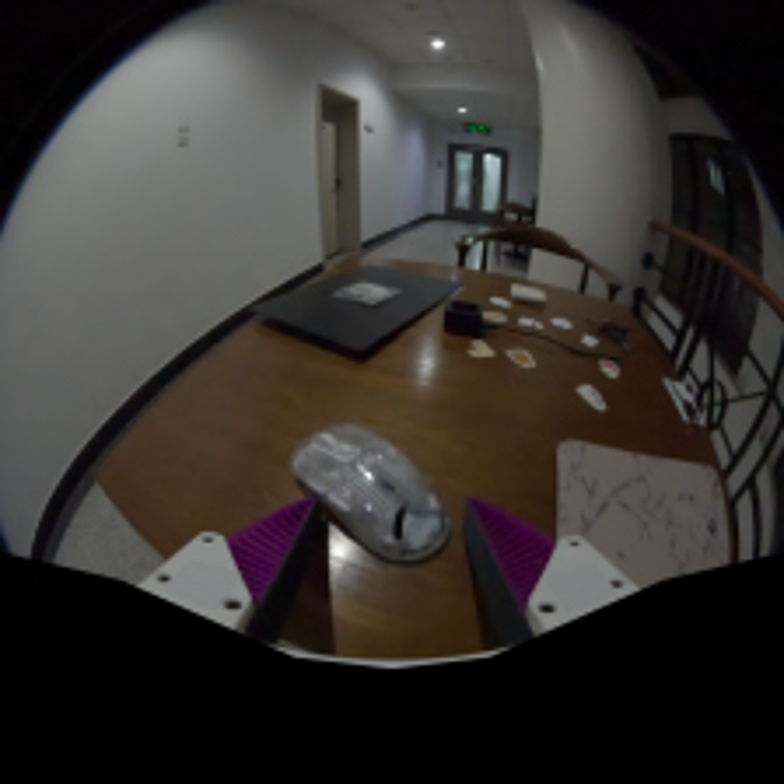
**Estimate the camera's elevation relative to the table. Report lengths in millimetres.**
196 millimetres

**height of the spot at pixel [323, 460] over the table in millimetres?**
24 millimetres

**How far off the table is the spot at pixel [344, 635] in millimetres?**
0 millimetres

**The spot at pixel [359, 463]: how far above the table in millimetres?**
30 millimetres

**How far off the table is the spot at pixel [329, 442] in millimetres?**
29 millimetres

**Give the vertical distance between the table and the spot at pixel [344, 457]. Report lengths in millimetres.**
29 millimetres

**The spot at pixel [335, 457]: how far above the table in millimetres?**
28 millimetres

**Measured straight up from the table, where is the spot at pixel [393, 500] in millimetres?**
25 millimetres

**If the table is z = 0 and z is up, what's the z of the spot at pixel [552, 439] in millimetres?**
0 millimetres

